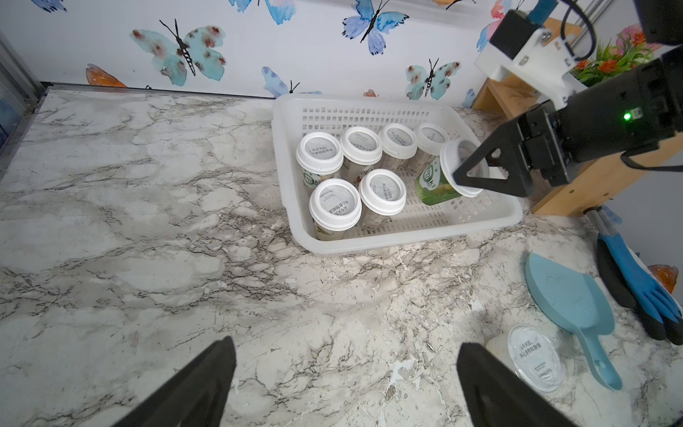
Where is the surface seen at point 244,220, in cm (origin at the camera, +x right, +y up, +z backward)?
(-15.2, -0.3, -36.5)

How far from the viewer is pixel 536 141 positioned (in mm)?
197

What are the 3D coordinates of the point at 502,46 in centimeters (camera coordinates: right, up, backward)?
(14.1, 14.3, -21.3)

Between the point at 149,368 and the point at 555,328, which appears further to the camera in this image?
the point at 555,328

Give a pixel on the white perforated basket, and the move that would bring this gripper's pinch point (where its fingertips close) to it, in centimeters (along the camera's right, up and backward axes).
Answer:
[407,240], offset (7.4, 2.5, -18.7)

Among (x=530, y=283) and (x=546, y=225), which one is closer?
(x=530, y=283)

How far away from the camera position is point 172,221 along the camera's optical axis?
0.340 meters

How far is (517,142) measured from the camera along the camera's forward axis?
198 millimetres

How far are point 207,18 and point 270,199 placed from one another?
326mm

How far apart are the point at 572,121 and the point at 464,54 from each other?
0.520 meters

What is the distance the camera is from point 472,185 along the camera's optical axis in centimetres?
25.2

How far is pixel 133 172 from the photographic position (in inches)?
14.40

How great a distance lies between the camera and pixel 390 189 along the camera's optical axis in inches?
13.20

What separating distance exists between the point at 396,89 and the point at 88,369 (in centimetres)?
71.5

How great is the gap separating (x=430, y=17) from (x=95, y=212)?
26.75 inches

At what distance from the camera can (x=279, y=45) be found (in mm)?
483

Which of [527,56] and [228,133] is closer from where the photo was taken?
[527,56]

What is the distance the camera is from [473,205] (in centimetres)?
39.9
